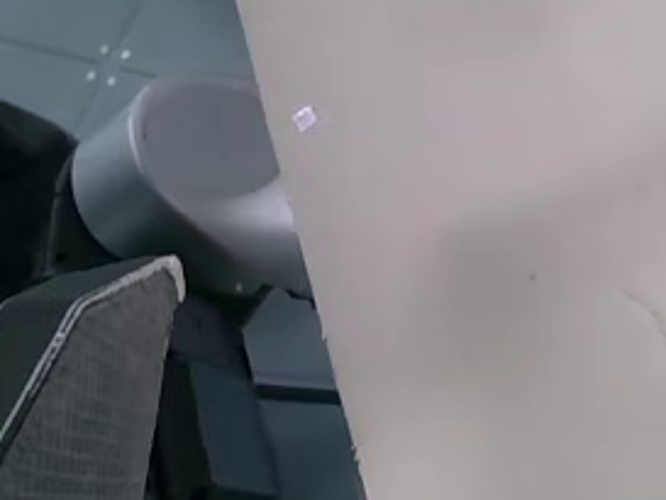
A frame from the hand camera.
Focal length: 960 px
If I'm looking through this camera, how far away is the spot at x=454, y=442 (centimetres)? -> The distance from the camera to the spot at x=454, y=442 is 14.8 cm.
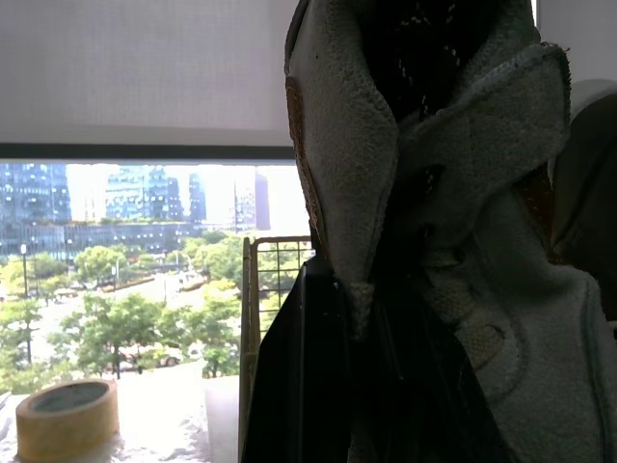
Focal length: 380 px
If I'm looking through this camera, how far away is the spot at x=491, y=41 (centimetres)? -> The distance from the camera to the spot at x=491, y=41 is 7.4 cm.
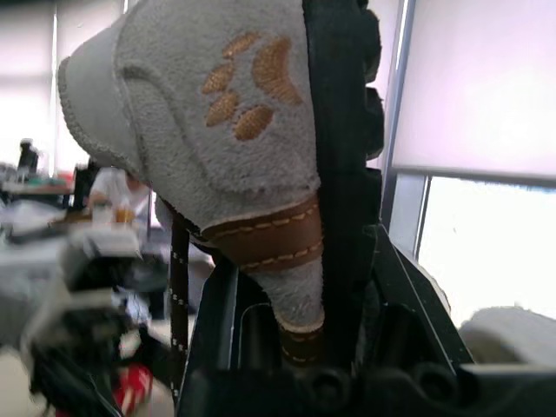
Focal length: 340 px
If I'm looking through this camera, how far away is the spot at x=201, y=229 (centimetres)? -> The distance from the camera to the spot at x=201, y=229 is 6.1 cm.
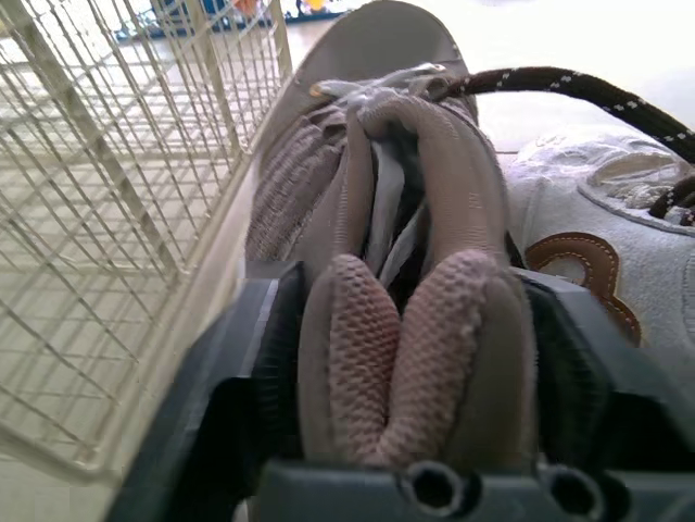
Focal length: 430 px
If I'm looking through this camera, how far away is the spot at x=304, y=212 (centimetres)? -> The distance from the camera to the spot at x=304, y=212 is 10.7 cm.
